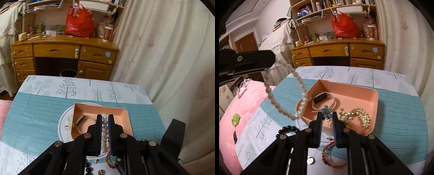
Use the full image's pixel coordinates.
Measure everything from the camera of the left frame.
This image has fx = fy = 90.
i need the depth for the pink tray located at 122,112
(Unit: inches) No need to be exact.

13

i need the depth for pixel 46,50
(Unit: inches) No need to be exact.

27

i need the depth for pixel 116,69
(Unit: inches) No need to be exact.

35

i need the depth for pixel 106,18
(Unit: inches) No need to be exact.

37

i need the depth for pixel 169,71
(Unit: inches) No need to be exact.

15

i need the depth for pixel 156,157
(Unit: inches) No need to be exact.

2

